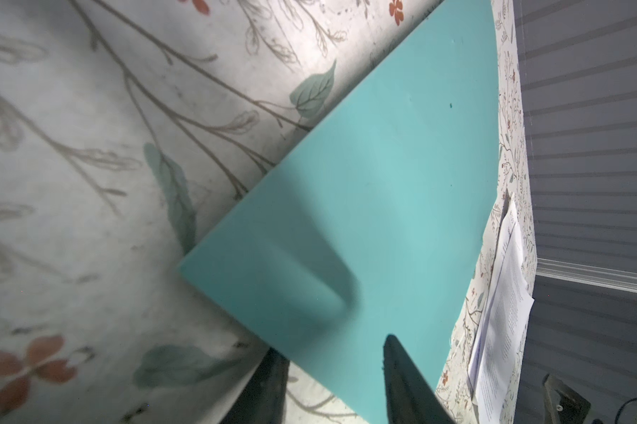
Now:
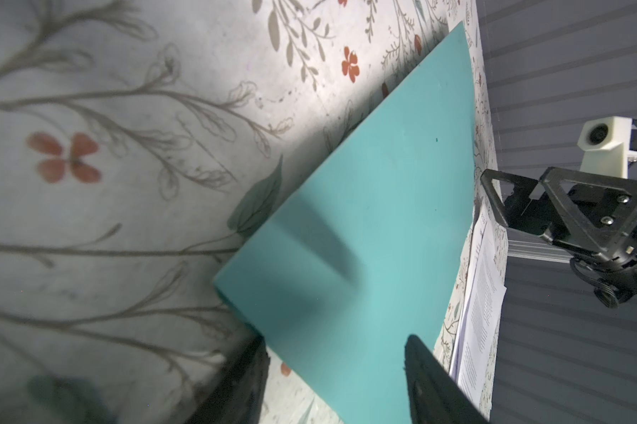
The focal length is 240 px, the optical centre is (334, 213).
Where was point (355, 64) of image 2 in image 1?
[400, 9]
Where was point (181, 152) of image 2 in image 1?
[263, 21]
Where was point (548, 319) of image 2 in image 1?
[581, 345]
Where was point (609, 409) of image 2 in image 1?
out of view
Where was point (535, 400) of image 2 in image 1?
out of view
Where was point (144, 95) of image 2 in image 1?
out of view
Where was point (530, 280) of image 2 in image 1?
[561, 302]
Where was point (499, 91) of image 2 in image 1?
[533, 94]
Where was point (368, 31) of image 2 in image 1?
out of view
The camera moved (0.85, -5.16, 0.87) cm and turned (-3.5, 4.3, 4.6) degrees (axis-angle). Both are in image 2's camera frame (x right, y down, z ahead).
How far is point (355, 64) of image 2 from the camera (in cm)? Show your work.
Same point in image 1: (400, 9)
Lens distortion: small, but non-square pixels can throw off triangulation
Depth ≈ 13.6 cm
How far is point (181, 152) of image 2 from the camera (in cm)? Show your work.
Same point in image 1: (263, 21)
Lens distortion: small, but non-square pixels can throw off triangulation
Depth ≈ 7.3 cm
